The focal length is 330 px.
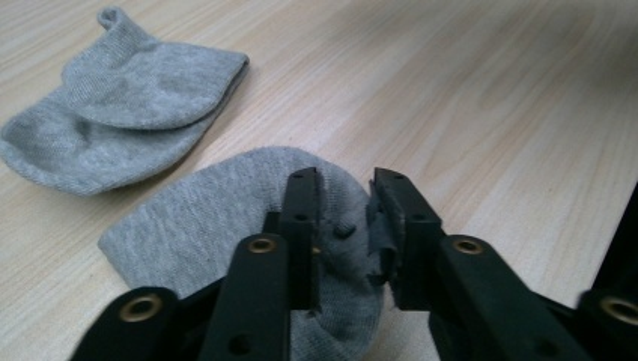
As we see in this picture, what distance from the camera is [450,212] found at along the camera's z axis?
12.7 centimetres

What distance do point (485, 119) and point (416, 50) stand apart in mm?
54

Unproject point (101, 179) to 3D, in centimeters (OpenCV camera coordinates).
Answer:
(-7.6, 0.0, 11.3)

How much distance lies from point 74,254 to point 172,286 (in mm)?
51

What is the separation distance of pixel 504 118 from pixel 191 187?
0.139m

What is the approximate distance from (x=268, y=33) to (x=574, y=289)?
0.181m

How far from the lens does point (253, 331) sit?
48 mm

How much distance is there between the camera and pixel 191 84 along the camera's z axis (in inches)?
5.71

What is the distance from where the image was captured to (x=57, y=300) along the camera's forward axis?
0.367 ft

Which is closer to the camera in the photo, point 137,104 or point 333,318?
point 333,318

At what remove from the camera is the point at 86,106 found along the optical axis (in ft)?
0.435

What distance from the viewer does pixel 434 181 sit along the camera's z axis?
134 mm

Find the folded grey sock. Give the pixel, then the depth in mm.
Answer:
(128,97), 143 mm

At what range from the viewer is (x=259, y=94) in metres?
0.159

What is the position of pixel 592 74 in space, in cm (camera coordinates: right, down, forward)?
(13.7, -5.4, 16.3)

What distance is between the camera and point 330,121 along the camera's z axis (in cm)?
15.0

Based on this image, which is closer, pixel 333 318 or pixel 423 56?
pixel 333 318

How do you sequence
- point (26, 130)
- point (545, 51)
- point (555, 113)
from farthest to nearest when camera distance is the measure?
point (545, 51), point (555, 113), point (26, 130)
